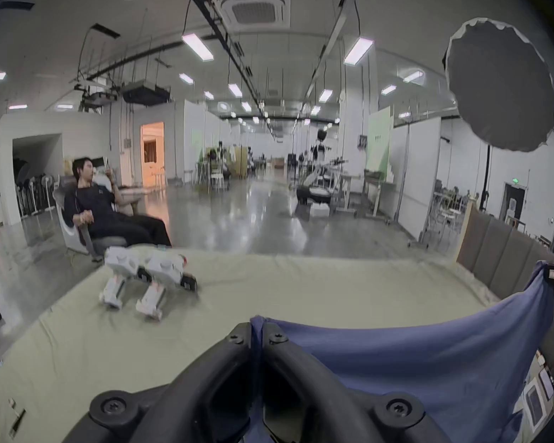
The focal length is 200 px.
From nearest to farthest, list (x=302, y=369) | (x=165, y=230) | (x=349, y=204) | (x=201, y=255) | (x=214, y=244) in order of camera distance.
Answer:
(x=302, y=369), (x=201, y=255), (x=165, y=230), (x=214, y=244), (x=349, y=204)

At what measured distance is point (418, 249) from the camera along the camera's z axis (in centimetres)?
231.7

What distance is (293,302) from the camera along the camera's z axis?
0.636 m

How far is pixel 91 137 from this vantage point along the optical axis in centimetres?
421.4

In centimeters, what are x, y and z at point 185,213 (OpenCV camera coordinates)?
(-160.9, -15.8, 332.2)

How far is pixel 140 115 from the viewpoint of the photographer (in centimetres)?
524.0

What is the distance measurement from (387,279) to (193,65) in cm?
728.4

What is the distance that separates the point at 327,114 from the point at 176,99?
5.282m

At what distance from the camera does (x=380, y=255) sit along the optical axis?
83.35 inches

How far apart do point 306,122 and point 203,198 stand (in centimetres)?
452.8

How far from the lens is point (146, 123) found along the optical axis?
539.2 cm

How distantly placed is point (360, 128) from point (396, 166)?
2.445 m

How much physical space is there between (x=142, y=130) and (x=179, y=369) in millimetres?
7505

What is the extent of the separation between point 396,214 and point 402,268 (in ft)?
9.128

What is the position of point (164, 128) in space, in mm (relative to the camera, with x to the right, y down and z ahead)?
(-3654, -3196, 5566)

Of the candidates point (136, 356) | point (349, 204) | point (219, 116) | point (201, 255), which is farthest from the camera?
point (219, 116)

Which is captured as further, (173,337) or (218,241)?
(218,241)

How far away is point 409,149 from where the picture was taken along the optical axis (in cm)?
276.8

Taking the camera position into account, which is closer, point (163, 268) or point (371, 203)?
point (163, 268)

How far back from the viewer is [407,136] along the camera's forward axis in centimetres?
277.5

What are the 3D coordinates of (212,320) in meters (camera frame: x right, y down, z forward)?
(-0.188, 0.291, 0.522)

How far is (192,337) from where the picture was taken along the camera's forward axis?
45.0 cm

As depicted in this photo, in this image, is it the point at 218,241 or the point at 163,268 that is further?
the point at 218,241
